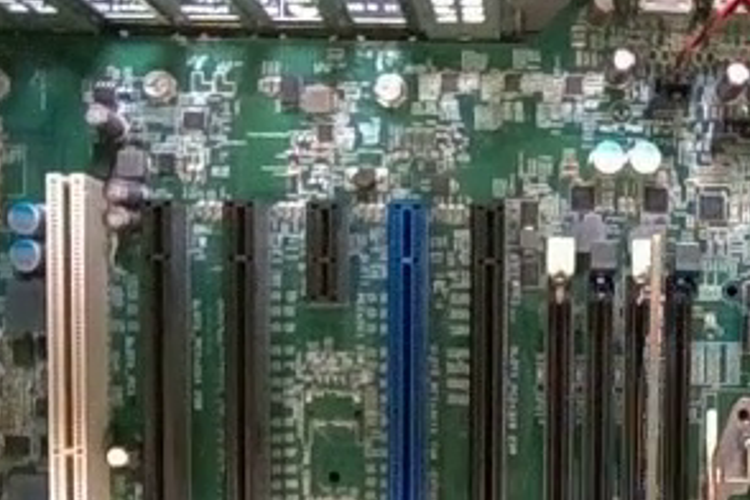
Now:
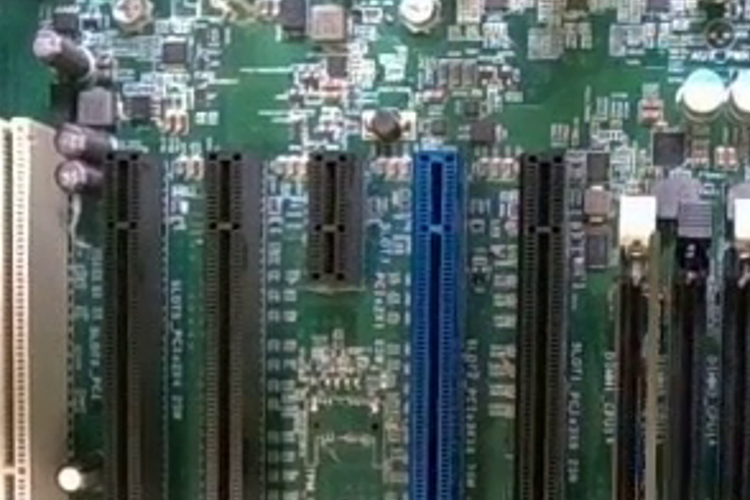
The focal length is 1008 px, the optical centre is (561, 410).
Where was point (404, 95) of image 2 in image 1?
[378, 156]
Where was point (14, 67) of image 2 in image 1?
[61, 129]
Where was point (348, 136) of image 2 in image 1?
[334, 187]
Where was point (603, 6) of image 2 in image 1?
[532, 89]
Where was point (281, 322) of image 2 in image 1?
[283, 332]
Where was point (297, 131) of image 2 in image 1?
[293, 182]
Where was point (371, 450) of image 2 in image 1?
[354, 431]
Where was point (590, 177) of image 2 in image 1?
[523, 220]
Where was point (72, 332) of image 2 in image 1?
[111, 341]
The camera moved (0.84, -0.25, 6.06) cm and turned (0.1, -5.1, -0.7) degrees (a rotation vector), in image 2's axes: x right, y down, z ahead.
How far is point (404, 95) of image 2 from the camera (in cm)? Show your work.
Same point in image 1: (378, 156)
Lens distortion: small
Without the rotation = (378, 156) rotated by (-0.1, 5.1, 0.7) degrees = (473, 159)
Disparity in x = 473 - 404 = 69 px
Pixels from centre = 473 - 561 = -88 px
Depth = (focal length * move right - pixels from centre * move ahead) / disparity = (1008 * 0.84 - (-88) * 6.06) / 69 = (846.72 - (-533.28)) / 69 = 1380 / 69 = 20.0 cm
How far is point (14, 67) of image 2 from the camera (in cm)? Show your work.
Same point in image 1: (61, 129)
Lens distortion: too large to triangulate
Depth: about 20.0 cm
